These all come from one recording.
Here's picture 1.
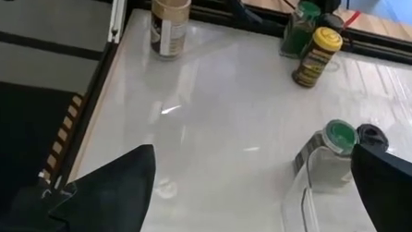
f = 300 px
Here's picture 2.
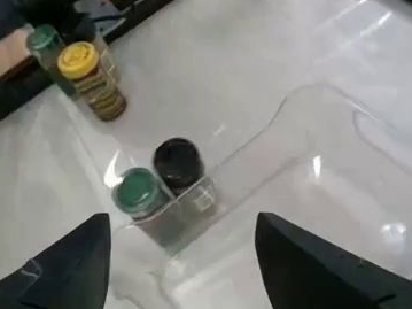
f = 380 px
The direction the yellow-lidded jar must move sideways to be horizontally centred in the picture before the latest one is left.
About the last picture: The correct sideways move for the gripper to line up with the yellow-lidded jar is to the left.
